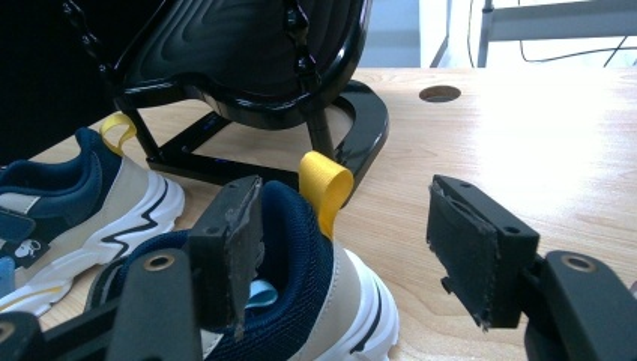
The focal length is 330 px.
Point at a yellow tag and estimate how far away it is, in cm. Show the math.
Pixel: (326, 179)
Edge pixels: (299, 186), (343, 203)
Size in the image = √((343 − 299)² + (203 − 186)²) = 47 px
True size ≈ 2.0 cm
Distance = focal length × true size ÷ size in the image = 330 × 2.0 ÷ 47 = 14.0 cm
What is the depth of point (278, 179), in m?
0.310
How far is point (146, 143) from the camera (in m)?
0.383
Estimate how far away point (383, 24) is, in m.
1.603
